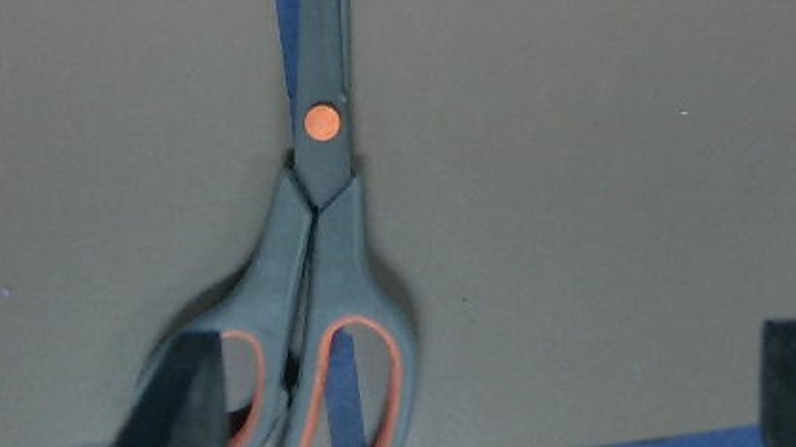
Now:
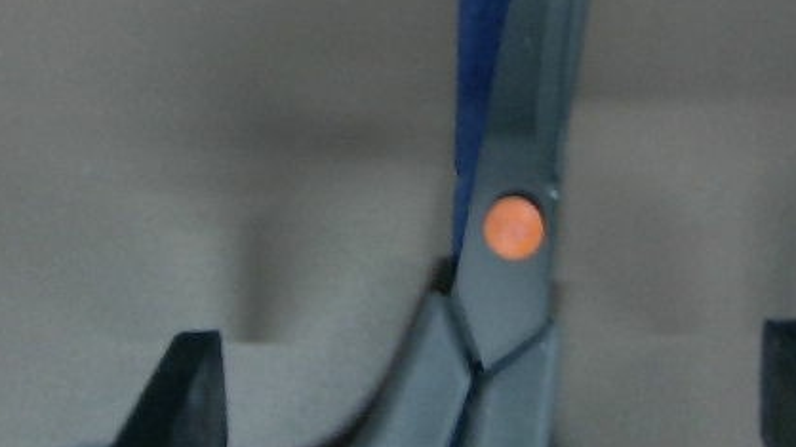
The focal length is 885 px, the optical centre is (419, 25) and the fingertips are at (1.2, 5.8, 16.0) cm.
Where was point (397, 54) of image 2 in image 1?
[241, 31]
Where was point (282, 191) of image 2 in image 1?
[186, 120]
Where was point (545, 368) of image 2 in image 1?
[353, 201]
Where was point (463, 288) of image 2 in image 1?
[299, 162]
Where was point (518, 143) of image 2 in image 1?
[318, 73]
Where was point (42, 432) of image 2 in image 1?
[64, 290]
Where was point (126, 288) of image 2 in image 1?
[99, 190]
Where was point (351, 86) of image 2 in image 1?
[217, 54]
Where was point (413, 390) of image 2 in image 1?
[278, 227]
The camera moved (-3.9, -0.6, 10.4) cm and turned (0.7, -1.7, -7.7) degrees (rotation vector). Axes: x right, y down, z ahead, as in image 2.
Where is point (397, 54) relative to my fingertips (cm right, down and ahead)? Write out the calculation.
Same point in image 1: (241, 31)
Lens distortion: small
With the camera's turn undone = (241, 31) rotated by (-0.7, 1.7, 7.7) degrees = (268, 20)
Disparity in x = 268 - 397 = -129 px
Pixels from centre = 268 - 419 = -151 px
Depth = (focal length * move right - pixels from centre * move ahead) / disparity = (885 * (-3.9) - (-151) * 10.4) / (-129) = (-3451.5 - (-1570.4)) / (-129) = -1881.1 / (-129) = 14.6 cm
Right of the camera = (x - centre x) * depth / focal length = (397 - 419) * 14.6 / 885 = -0.4 cm
Down from the camera = (y - centre y) * depth / focal length = (54 - 25) * 14.6 / 885 = 0.5 cm
Offset = (right, down, depth) - fingertips = (-0.4, 0.5, 14.6) - (1.2, 5.8, 16.0) = (-1.6, -5.3, -1.4) cm
Would closing now pinch that exact spot? no
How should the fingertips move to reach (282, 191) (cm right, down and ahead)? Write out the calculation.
Same point in image 1: (186, 120)
Lens distortion: small
With the camera's turn undone = (186, 120) rotated by (-0.7, 1.7, 7.7) degrees = (202, 100)
Disparity in y = 100 - 191 = -91 px
Pixels from centre = 100 - 25 = 75 px
Depth = (focal length * move down - pixels from centre * move ahead) / disparity = (885 * (-0.6) - 75 * 10.4) / (-91) = (-531 - 780) / (-91) = -1311 / (-91) = 14.4 cm
Right of the camera = (x - centre x) * depth / focal length = (282 - 419) * 14.4 / 885 = -2.2 cm
Down from the camera = (y - centre y) * depth / focal length = (191 - 25) * 14.4 / 885 = 2.7 cm
Offset = (right, down, depth) - fingertips = (-2.2, 2.7, 14.4) - (1.2, 5.8, 16.0) = (-3.4, -3.1, -1.6) cm
Would closing now pinch that exact spot? no
